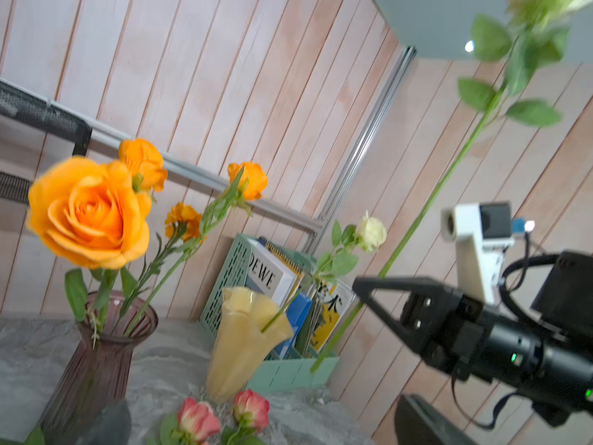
1. From the camera's view, does the orange rose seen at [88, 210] sit to the right or to the left of the pink bud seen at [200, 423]?
Left.
2. If someone dragged the orange rose to the pink bud, would that drag bring the object closer to the camera or farther from it?
Farther.
